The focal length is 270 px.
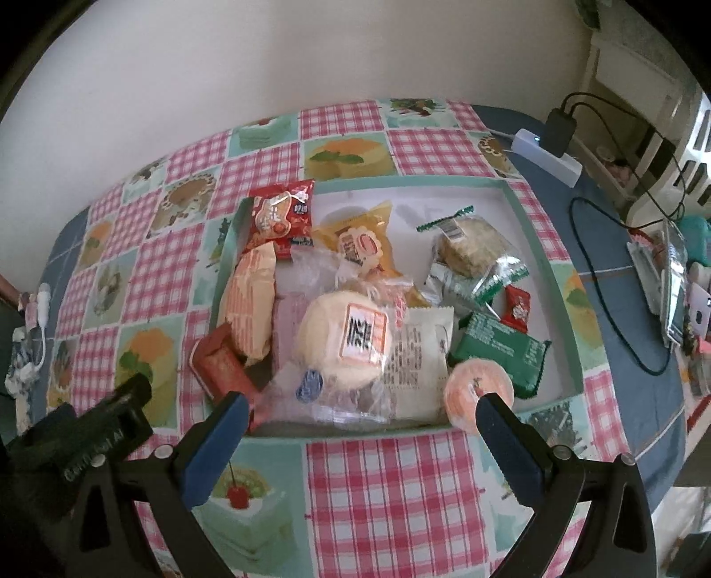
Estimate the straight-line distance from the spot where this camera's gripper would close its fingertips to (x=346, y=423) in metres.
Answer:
0.05

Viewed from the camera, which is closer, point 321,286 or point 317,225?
point 321,286

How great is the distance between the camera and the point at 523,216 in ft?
0.75

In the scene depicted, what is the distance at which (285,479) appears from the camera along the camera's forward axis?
0.569 ft

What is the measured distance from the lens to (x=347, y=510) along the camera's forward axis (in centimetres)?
15.8

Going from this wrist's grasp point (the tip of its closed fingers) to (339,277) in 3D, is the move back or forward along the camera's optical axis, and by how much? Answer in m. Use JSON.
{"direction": "forward", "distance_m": 0.030}

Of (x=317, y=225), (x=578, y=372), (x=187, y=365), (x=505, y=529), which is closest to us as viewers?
(x=505, y=529)

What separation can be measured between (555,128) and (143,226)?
618mm

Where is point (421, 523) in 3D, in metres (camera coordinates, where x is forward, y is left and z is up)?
(0.148, -0.043, -0.147)

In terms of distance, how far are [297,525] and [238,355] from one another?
133 millimetres

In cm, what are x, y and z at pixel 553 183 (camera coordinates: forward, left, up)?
(28.5, -27.4, 18.5)

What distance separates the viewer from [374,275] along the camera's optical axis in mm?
175

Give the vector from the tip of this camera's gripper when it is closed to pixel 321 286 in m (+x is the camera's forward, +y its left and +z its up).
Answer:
(0.029, 0.024, 0.052)

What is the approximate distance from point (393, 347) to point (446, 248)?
0.274ft

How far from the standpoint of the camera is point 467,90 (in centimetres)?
35.0

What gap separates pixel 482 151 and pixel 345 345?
1.158ft

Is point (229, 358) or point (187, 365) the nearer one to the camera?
point (229, 358)

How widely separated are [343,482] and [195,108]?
1.926ft

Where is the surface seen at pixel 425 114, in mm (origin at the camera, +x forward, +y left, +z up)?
(339, -102, 314)

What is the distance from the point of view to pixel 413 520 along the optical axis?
15.0 centimetres

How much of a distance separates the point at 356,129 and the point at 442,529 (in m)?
0.47

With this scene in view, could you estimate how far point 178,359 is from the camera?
221 mm

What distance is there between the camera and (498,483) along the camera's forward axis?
0.16 meters

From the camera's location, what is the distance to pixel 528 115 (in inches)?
14.74

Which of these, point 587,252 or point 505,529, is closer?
point 505,529

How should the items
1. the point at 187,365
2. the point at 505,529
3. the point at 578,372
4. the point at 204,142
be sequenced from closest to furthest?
the point at 505,529 → the point at 578,372 → the point at 187,365 → the point at 204,142

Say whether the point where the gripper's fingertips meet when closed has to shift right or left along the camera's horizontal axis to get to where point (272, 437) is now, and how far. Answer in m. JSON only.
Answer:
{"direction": "left", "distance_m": 0.062}
